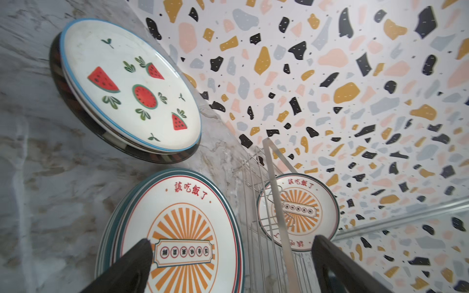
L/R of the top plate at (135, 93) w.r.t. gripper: Left
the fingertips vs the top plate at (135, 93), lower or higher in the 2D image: Lower
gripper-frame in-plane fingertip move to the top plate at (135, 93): Left: 139 mm and up: 55 mm
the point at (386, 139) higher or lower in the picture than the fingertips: Higher
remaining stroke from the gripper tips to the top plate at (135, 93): 196 mm
